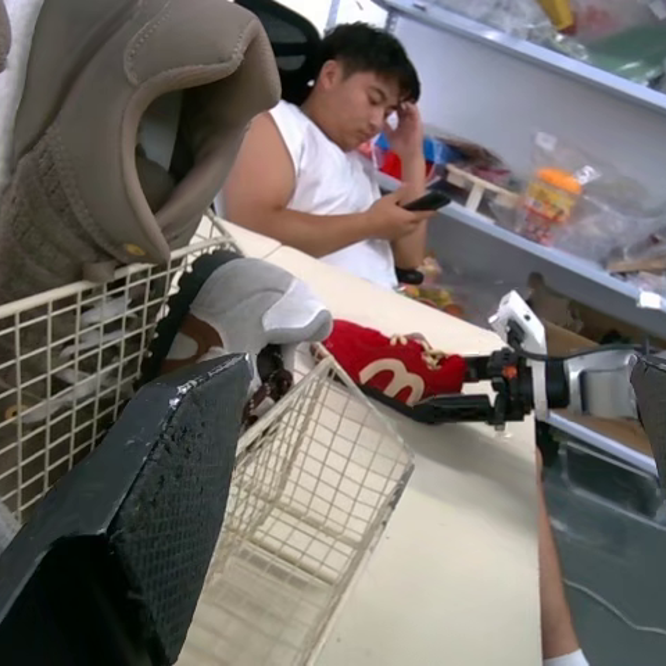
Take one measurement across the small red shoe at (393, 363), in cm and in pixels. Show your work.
True size ≈ 6.4 cm
Opposite edges: (385, 400), (399, 337)
Size in the image = √((399 - 385)² + (400 - 337)²) = 65 px
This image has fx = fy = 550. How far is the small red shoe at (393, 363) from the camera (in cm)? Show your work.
Depth = focal length · true size / size in the image = 550 · 6.4 / 65 = 54.2 cm
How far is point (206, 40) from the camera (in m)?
0.183
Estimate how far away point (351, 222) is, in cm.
101.7
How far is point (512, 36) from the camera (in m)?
1.356
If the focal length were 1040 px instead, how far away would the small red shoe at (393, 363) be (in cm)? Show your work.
Depth = focal length · true size / size in the image = 1040 · 6.4 / 65 = 102.4 cm
